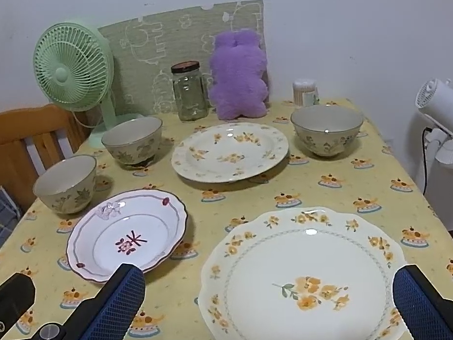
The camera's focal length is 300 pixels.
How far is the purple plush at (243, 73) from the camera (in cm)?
71.2
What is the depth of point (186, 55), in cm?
71.7
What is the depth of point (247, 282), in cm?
30.9
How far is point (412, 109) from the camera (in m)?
0.83
